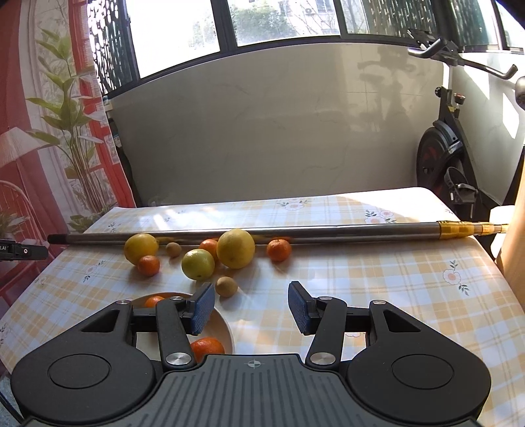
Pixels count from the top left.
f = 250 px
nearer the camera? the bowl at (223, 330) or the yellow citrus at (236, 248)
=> the bowl
